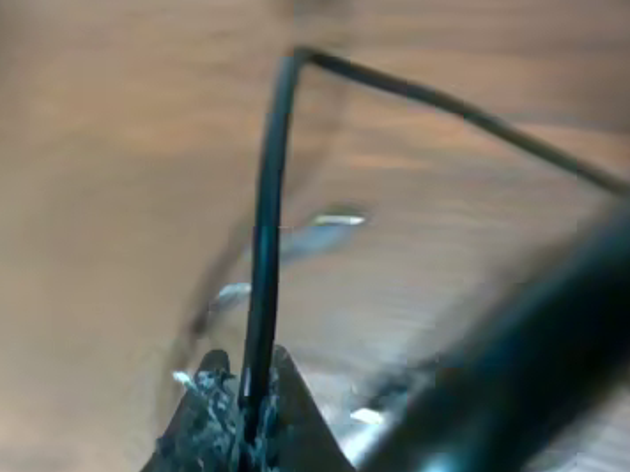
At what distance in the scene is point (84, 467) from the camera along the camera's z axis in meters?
0.30

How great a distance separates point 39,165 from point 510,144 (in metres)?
0.27

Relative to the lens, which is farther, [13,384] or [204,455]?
[13,384]

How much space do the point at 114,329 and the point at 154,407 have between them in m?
0.05

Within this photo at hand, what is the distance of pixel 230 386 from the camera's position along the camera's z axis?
3.26 inches

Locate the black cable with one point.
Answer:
[269,205]

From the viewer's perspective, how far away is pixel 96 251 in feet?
1.01

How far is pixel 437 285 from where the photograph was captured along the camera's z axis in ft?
0.74

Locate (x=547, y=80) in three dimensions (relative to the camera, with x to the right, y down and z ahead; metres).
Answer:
(0.082, -0.056, 0.215)

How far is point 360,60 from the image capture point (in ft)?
0.81

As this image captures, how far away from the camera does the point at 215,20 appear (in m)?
0.29

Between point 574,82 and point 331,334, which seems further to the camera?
point 331,334

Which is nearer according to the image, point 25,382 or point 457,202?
point 457,202

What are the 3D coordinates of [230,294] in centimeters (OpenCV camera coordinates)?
(-4.0, 2.7, 26.7)

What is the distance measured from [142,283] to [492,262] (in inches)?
6.70

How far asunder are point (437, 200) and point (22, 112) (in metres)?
0.28

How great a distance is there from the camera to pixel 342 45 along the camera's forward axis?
0.25m

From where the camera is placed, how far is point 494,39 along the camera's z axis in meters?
0.22
